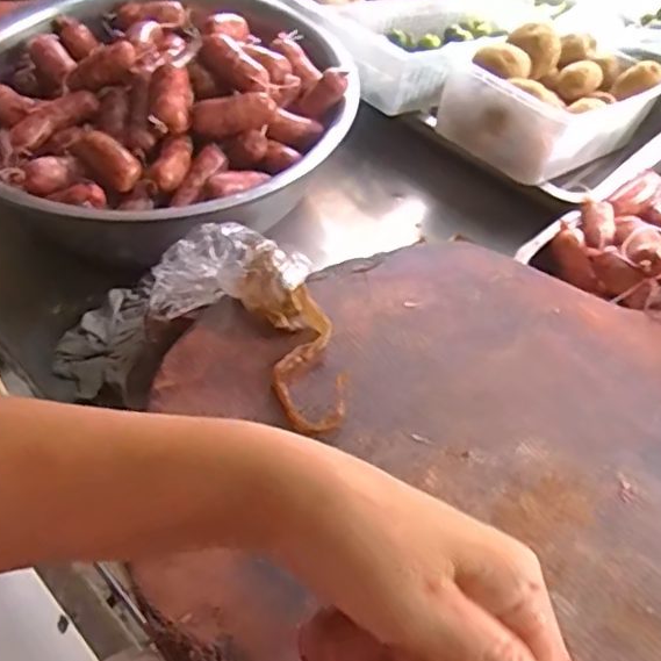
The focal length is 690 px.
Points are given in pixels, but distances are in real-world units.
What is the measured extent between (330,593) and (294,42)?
0.538 metres

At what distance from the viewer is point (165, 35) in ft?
2.267

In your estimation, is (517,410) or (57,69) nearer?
(517,410)

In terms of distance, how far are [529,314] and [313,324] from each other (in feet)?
0.506

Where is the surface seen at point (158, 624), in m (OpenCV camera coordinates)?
(-0.088, 0.149, 0.351)

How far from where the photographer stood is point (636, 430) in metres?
0.441

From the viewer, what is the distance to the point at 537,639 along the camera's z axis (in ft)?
0.756

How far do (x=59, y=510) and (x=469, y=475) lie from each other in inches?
9.40

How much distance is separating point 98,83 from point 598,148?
1.622ft

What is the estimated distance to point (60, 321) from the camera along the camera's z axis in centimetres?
60.5

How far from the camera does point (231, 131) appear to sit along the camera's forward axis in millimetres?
571

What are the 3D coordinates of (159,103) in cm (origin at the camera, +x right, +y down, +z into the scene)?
(-13.9, -18.4, 54.8)

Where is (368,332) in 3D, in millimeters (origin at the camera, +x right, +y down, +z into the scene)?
(26, 1, 475)

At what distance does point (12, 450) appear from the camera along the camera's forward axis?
27.3cm

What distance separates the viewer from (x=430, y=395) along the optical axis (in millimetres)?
447

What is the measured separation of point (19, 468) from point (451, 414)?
26.2 cm

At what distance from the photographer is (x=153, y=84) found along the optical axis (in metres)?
0.569

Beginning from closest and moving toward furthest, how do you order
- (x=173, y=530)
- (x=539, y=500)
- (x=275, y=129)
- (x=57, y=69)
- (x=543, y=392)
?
(x=173, y=530)
(x=539, y=500)
(x=543, y=392)
(x=275, y=129)
(x=57, y=69)

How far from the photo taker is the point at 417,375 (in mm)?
456

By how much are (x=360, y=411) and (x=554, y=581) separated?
14.2 centimetres

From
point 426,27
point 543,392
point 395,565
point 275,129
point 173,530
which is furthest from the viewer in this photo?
point 426,27

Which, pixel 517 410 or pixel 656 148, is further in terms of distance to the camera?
pixel 656 148

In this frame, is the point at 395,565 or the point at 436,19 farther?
the point at 436,19
